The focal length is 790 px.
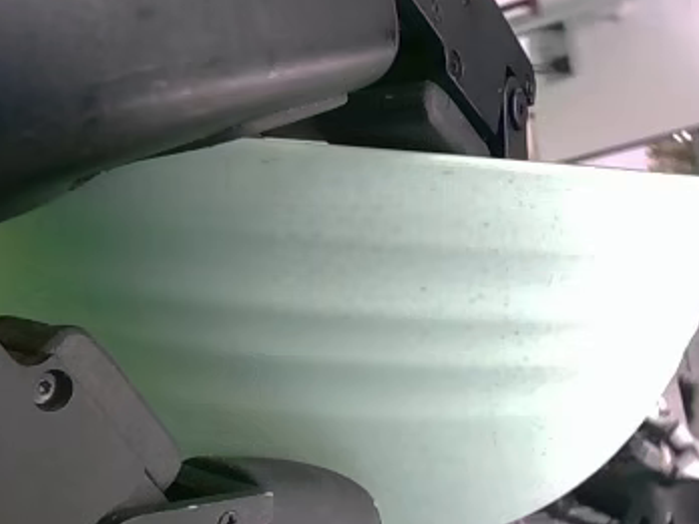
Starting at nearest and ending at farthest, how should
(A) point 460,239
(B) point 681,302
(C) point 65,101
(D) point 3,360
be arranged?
(C) point 65,101 < (D) point 3,360 < (A) point 460,239 < (B) point 681,302

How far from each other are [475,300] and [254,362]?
37mm

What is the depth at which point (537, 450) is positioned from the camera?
147mm

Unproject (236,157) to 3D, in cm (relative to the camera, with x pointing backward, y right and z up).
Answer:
(-11.3, -1.6, 1.5)

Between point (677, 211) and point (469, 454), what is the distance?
57 mm

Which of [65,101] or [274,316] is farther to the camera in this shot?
[274,316]

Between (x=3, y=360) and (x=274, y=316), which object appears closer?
(x=3, y=360)

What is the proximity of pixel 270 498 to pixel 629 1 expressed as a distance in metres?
1.47

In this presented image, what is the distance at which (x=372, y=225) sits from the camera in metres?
0.12

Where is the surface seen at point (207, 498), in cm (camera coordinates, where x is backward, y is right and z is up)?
(-11.3, -2.0, -3.4)

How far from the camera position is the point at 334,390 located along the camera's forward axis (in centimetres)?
13.0

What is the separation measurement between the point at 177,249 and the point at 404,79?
0.158 feet

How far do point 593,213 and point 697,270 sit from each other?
34 mm

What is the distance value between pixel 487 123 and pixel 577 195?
0.03 m

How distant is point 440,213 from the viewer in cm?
11.8

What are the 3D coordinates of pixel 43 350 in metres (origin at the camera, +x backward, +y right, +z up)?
(-0.096, -0.036, -0.010)

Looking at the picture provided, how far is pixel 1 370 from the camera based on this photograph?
0.09m

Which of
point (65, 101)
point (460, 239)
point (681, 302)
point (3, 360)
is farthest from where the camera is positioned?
point (681, 302)

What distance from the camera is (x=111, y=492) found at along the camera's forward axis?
0.10m

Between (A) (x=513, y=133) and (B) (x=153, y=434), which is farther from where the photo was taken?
(A) (x=513, y=133)

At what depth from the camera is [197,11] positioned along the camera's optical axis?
0.08m

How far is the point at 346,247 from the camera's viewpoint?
0.12 meters

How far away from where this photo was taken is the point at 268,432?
13.4cm
